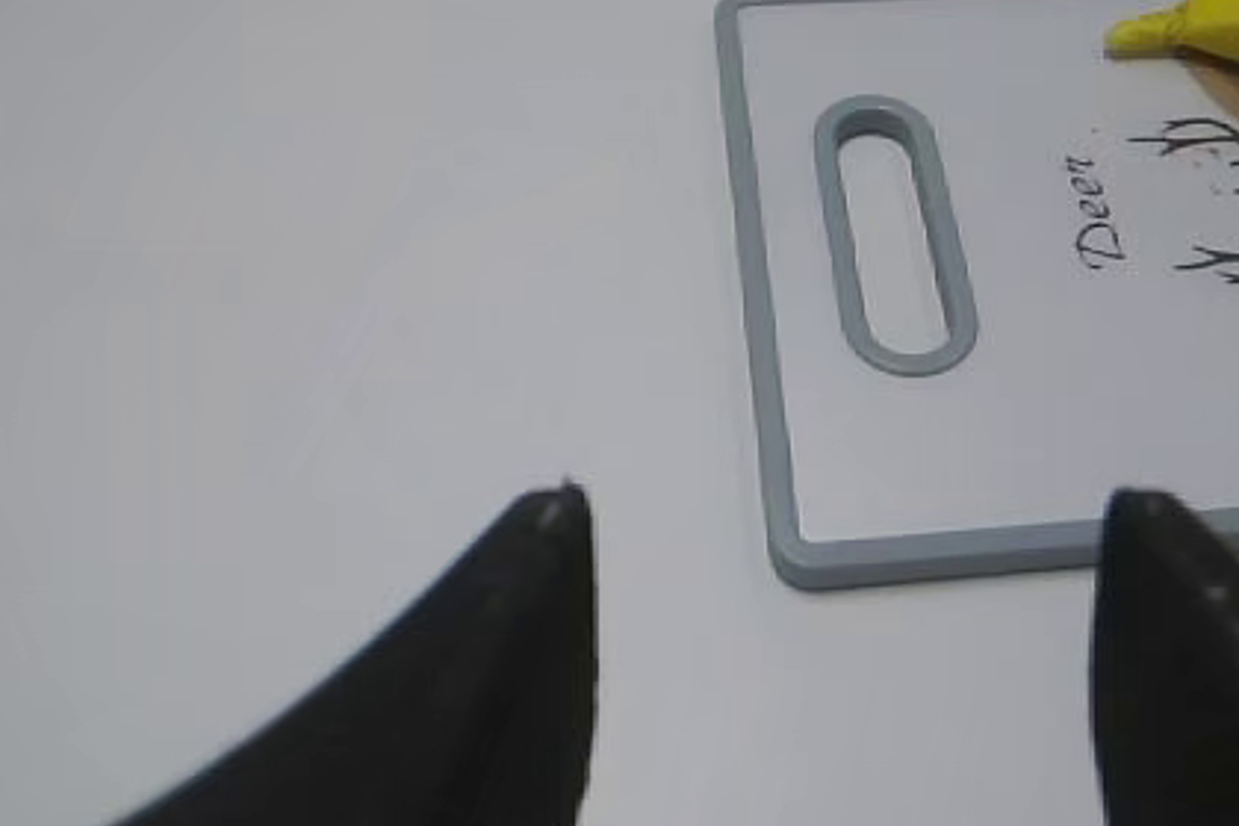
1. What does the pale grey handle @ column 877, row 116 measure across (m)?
0.039 m
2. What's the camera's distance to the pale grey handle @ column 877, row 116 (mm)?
484 mm
